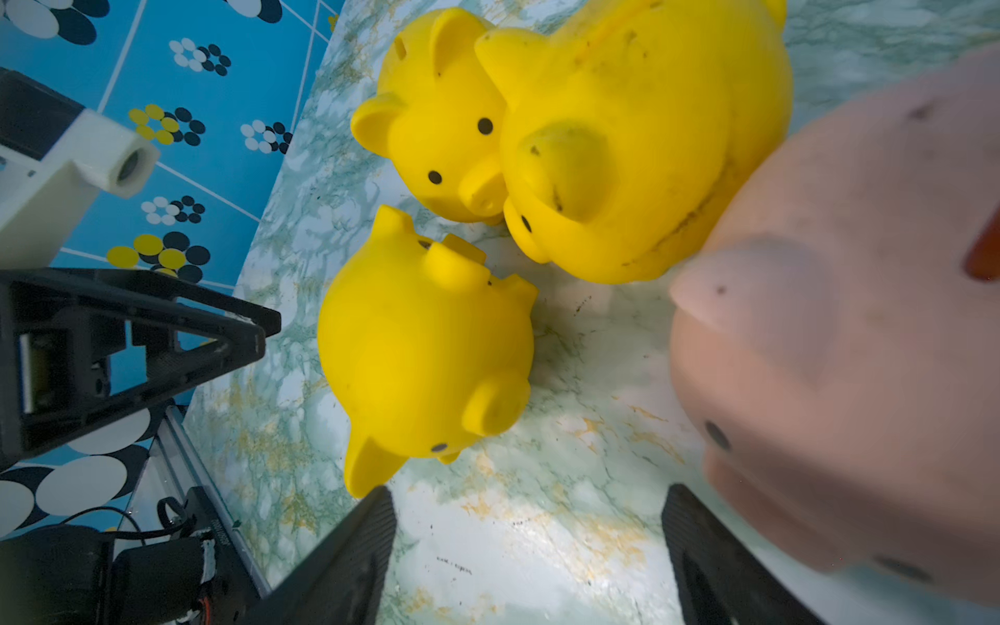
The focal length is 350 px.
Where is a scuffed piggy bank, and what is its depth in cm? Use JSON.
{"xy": [425, 339], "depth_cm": 13.8}
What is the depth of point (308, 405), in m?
0.321
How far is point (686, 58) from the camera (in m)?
0.105
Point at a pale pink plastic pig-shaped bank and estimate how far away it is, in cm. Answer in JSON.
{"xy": [835, 344], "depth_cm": 6.3}
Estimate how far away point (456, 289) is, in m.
0.144
